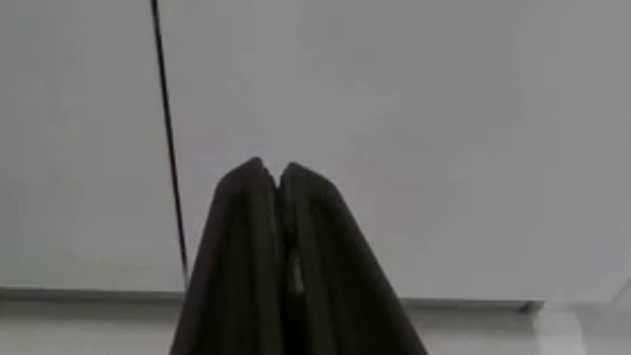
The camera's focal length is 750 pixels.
Estimate the true distance between the spot at <69, 303> and the spot at <447, 3>. (Unit: metres) Tell me briefly.
Answer:
~0.530 metres
Looking at this photo, what's the depth of the spot at <94, 226>, in metres? Tell me briefly.
Answer:
It's 0.594 metres away.
How far off is the spot at <69, 303> from whoever took this picture, in metres? Tell me briefly.
Answer:
I'd say 0.777 metres.
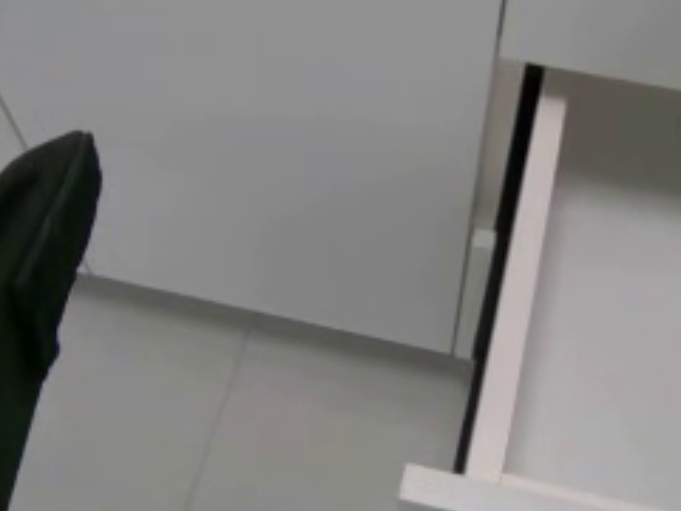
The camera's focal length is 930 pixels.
Estimate the true distance between the spot at <523, 78> and the spot at <174, 262>. (Unit: metres) Tell me briefly.
Answer:
~0.436 metres
Looking at this photo, what's the depth of the spot at <174, 262>, in metres? Tell me briefly.
Answer:
It's 0.915 metres away.
How far off is the spot at <424, 214> from whoever took this picture, in metres? Tell me briefly.
Answer:
I'd say 0.735 metres.
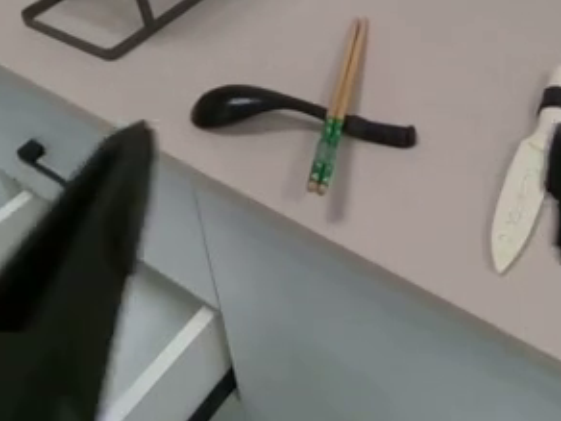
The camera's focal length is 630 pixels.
Estimate the true distance between the spot at <412, 331> and the spot at <160, 291>. (Unit: metres) Tell me briefly.
Answer:
~0.499 metres
Looking at this photo, what's the depth of the spot at <244, 385>, in metres? Tell me briefly.
Answer:
It's 0.774 metres away.
How far off is the spot at <160, 291> from whoever took this picture, in metres? Tell me briefly.
Answer:
I'd say 0.870 metres.
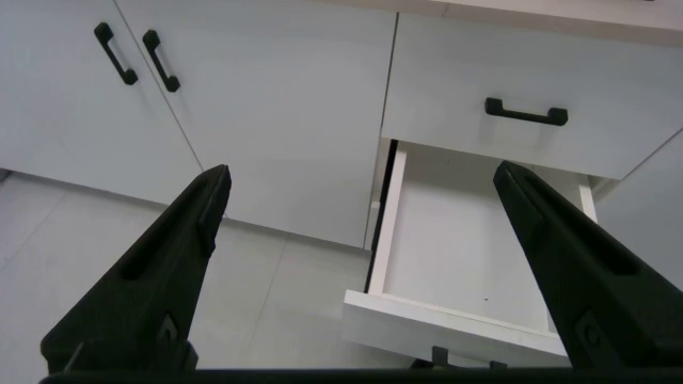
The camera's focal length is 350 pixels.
Estimate the true distance between the spot at <383, 50> and the spot at <412, 89>. (Unit: metres) Tell me briefly.
Answer:
~0.070 metres
Looking at this photo, what's the depth of the spot at <412, 89>, in metres? Tell me briefly.
Answer:
It's 0.493 metres away.
How far off is the spot at <469, 259> from whoever took this picture, in metres? Tell me briefly.
Answer:
I'd say 0.652 metres.
